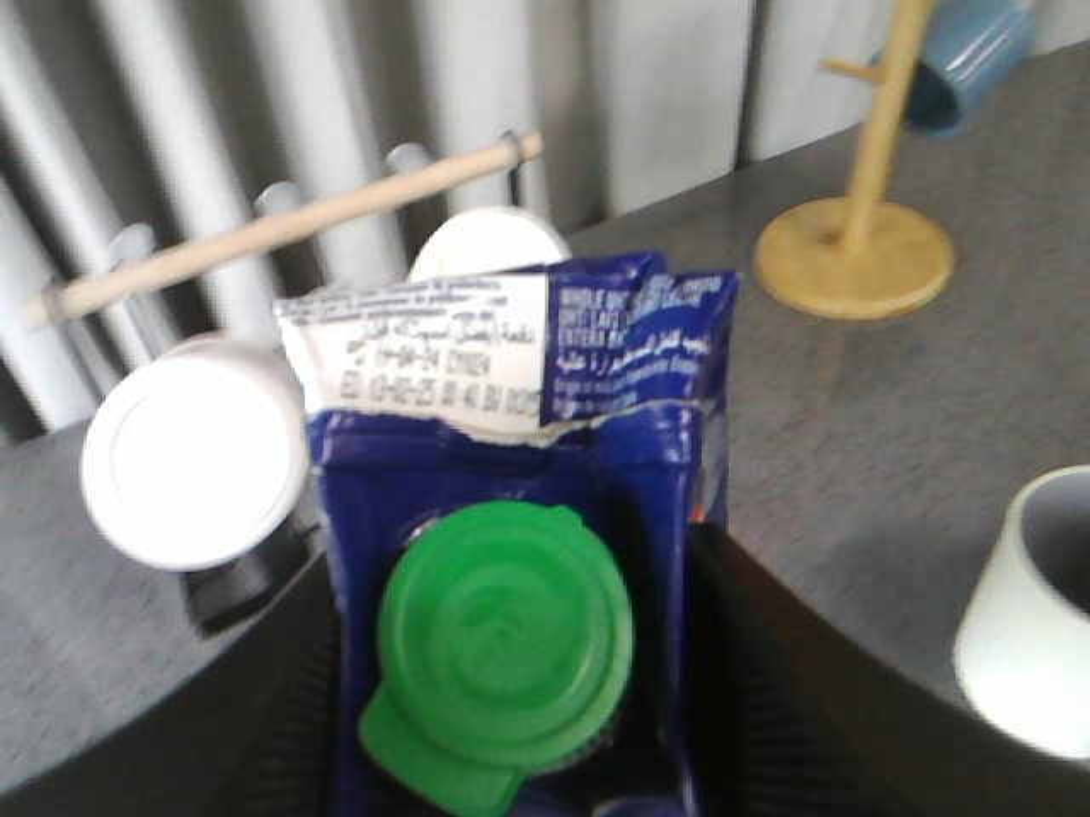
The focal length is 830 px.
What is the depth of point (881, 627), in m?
0.416
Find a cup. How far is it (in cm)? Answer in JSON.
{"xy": [978, 38], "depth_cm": 51.6}
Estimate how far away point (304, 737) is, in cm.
8.2
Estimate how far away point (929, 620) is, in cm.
41.5
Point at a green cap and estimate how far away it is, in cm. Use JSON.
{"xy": [504, 617], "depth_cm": 8.9}
